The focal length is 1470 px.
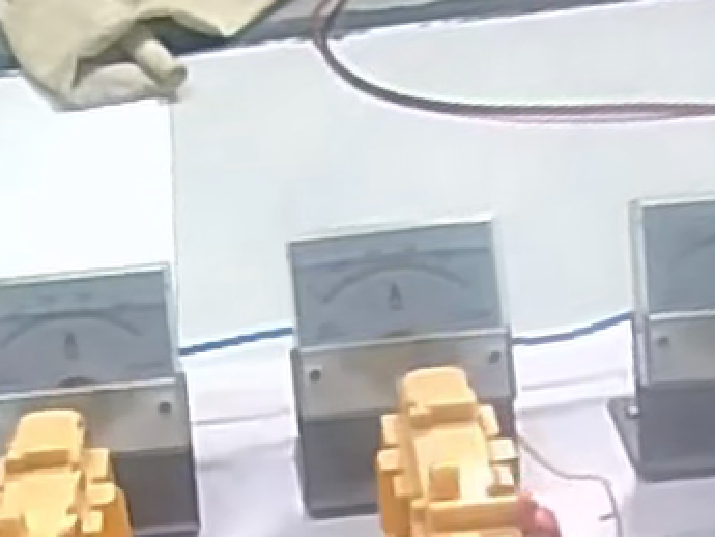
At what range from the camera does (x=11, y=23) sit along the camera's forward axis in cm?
94.7

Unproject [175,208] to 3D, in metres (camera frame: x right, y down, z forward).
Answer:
(-0.094, -0.031, 0.757)

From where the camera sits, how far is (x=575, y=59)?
87.6 centimetres

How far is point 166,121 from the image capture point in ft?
2.732

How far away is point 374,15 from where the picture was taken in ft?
3.089

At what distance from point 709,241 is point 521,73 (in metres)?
0.434

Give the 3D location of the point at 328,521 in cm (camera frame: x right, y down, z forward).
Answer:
(-0.9, 7.6, 44.1)

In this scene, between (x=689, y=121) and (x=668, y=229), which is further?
(x=689, y=121)

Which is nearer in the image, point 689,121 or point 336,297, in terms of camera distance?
point 336,297

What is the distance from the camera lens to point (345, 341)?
43.6 centimetres

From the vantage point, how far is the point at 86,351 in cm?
42.6

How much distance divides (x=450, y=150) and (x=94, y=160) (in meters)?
0.193

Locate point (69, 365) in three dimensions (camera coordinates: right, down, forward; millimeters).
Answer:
(-85, 29, 426)

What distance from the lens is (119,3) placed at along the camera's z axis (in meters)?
0.929

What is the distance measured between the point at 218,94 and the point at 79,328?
445 mm

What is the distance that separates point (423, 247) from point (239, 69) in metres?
0.462

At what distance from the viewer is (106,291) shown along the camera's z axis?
42.4cm

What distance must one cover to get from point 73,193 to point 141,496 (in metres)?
0.368

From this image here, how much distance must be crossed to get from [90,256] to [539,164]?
9.15 inches

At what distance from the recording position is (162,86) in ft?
2.798
